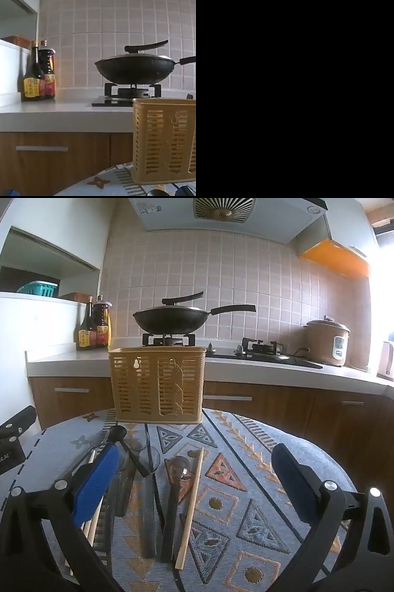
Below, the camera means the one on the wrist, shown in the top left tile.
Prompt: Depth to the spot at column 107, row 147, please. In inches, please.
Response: Approximately 18in

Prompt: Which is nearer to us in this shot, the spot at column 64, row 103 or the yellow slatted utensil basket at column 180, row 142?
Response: The yellow slatted utensil basket at column 180, row 142

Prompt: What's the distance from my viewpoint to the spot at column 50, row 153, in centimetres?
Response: Approximately 46cm

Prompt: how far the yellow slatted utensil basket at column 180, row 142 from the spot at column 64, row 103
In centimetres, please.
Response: Approximately 43cm

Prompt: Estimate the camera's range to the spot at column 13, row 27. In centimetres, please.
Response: Approximately 100cm

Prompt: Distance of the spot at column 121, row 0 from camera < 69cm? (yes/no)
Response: No

